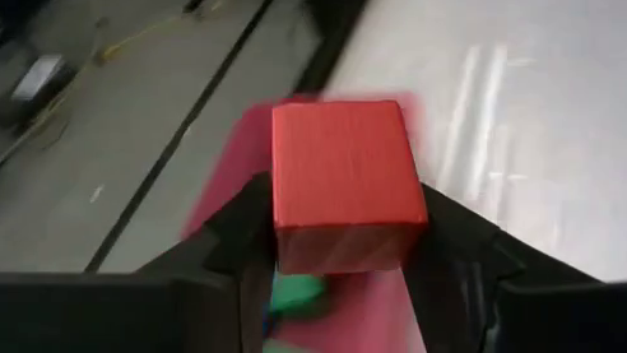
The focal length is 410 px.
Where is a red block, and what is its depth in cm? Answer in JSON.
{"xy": [349, 200], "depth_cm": 8.0}
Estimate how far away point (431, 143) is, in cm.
29.9
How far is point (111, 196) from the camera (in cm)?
180.3
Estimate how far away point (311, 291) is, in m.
0.227
